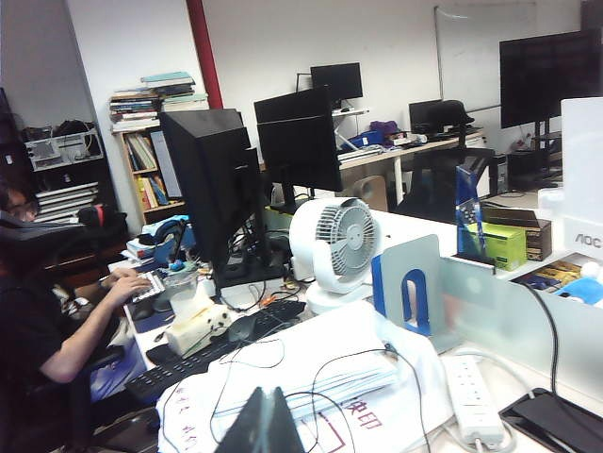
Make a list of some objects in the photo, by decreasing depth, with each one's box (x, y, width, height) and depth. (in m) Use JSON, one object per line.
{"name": "black monitor", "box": [409, 99, 35, 36], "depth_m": 4.565}
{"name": "black monitor", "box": [499, 29, 102, 99], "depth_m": 4.369}
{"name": "black monitor", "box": [310, 62, 53, 46], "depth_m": 4.113}
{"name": "wooden bookshelf", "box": [118, 129, 68, 95], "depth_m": 2.812}
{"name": "black office chair", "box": [394, 100, 101, 123], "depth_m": 2.338}
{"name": "black monitor", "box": [254, 86, 89, 127], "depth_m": 1.623}
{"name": "black office chair", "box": [0, 346, 142, 107], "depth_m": 1.366}
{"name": "black computer mouse", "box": [131, 301, 24, 20], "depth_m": 1.338}
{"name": "black monitor", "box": [159, 109, 121, 180], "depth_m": 1.120}
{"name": "white desk fan", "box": [289, 197, 92, 116], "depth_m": 1.022}
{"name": "green box", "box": [469, 223, 58, 48], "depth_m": 1.011}
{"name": "black computer mouse", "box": [228, 316, 27, 27], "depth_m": 0.982}
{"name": "black keyboard", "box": [125, 300, 180, 104], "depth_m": 0.900}
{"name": "white power strip", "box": [442, 356, 62, 93], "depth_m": 0.639}

